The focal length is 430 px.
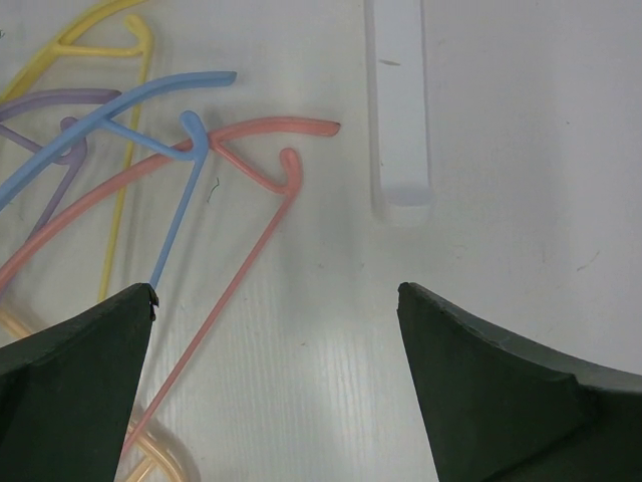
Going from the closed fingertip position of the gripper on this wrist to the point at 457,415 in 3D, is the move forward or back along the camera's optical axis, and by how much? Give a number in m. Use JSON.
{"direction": "back", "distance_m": 0.044}

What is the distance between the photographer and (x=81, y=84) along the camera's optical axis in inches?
10.39

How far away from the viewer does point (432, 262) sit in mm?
280

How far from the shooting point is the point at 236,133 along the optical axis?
271mm

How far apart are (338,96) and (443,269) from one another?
128 mm

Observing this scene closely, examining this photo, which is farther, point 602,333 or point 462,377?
point 602,333

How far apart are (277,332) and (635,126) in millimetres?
264

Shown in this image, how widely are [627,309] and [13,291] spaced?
0.39m

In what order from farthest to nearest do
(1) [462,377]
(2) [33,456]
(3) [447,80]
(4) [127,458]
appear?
(3) [447,80] > (4) [127,458] > (1) [462,377] > (2) [33,456]

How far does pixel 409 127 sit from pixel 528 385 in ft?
0.70

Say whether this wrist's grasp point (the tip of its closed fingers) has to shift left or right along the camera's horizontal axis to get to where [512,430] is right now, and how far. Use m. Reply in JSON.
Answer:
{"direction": "right", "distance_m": 0.051}

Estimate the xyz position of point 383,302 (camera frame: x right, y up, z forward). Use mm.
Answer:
(38, -39, 277)

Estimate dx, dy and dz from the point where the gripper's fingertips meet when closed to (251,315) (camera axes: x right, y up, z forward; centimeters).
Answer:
(-2.7, -2.9, 12.0)

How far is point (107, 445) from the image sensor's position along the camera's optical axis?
106 mm

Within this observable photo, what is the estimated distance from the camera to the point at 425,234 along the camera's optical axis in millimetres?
281

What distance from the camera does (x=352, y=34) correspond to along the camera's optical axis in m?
0.28

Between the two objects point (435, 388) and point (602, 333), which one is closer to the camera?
point (435, 388)

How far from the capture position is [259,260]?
0.27 meters

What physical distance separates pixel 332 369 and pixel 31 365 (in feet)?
0.70

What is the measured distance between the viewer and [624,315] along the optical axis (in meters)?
0.29

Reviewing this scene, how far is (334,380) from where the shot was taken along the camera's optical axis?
0.891 feet

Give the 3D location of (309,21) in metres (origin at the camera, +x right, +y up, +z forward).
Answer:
(-0.008, 0.142, 0.280)

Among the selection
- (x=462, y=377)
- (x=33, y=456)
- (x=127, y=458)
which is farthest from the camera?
(x=127, y=458)

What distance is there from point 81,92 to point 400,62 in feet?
0.65

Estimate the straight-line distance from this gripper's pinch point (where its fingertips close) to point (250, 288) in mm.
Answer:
125

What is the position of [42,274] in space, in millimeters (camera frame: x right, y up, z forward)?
(-176, -21, 257)

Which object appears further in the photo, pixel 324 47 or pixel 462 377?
pixel 324 47
